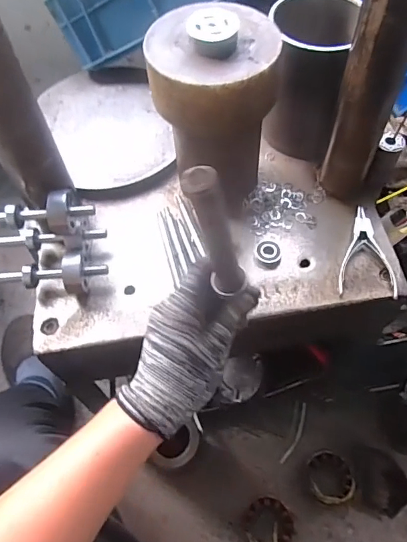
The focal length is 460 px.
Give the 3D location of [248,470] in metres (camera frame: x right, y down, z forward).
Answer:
(0.086, 0.369, 0.879)

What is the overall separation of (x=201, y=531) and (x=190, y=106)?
732 millimetres

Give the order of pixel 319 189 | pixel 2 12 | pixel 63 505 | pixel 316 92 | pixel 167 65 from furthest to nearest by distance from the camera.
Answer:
pixel 2 12
pixel 319 189
pixel 316 92
pixel 167 65
pixel 63 505

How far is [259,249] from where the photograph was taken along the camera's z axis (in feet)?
1.913

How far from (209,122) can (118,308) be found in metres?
0.248

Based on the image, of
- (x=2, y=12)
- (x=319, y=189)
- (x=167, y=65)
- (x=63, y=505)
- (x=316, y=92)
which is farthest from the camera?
(x=2, y=12)

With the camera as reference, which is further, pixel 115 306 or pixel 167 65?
pixel 115 306

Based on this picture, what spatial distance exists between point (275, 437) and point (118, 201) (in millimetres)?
549

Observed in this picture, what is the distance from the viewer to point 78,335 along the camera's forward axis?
1.817ft

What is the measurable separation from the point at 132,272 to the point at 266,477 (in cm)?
51.4

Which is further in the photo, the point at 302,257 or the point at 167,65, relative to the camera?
the point at 302,257

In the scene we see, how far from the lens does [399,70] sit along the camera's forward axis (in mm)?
465

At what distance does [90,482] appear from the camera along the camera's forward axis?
374 mm

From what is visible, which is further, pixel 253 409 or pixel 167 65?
pixel 253 409

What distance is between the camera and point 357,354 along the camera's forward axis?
912mm

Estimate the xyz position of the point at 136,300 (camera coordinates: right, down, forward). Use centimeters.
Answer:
(-8.3, 3.5, 57.5)

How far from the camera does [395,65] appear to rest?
18.00 inches

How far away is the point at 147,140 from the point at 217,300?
0.364 meters

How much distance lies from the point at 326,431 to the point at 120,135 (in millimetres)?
668

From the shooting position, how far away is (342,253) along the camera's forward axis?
0.580m

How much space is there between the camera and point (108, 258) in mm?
611

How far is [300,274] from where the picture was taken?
1.881 ft

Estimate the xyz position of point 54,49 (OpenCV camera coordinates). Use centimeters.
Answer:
(-33.8, -50.4, 101.2)
